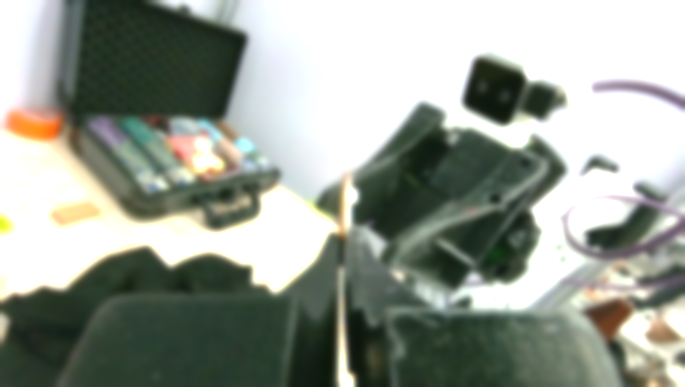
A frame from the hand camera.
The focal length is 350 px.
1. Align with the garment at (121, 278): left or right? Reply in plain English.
Looks like left.
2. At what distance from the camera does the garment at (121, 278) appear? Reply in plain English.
It's about 38.4 centimetres away.
